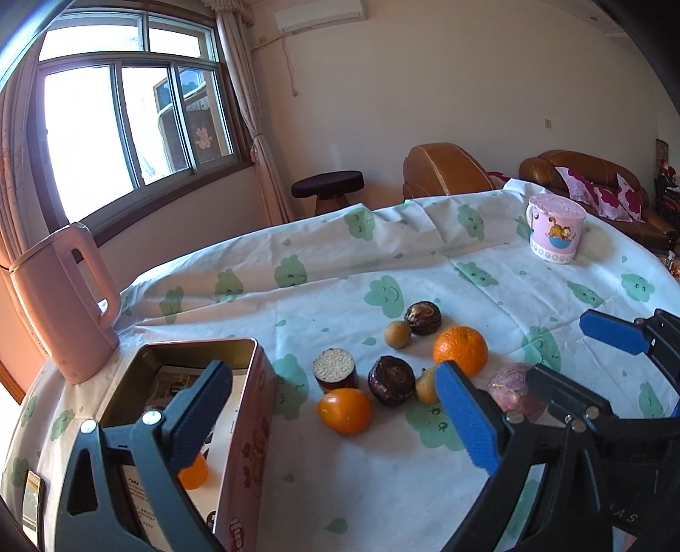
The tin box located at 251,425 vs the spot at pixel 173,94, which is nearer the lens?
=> the tin box located at 251,425
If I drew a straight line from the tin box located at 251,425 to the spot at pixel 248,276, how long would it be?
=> 23.0 centimeters
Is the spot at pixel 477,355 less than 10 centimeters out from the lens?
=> no
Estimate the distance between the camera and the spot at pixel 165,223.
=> 118.2 centimeters
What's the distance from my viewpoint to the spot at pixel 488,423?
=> 6.2 centimeters
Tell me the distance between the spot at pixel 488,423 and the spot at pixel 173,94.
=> 207.3 centimeters
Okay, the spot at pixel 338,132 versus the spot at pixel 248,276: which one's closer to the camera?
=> the spot at pixel 248,276
